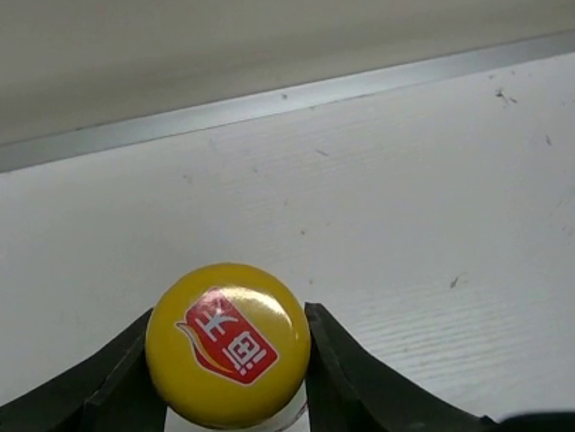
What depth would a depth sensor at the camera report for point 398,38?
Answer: approximately 374 mm
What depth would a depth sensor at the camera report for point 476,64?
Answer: approximately 404 mm
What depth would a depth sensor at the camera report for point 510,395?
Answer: approximately 317 mm
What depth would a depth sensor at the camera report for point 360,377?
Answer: approximately 93 mm
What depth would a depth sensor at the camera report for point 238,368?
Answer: approximately 108 mm
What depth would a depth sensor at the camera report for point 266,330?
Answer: approximately 112 mm
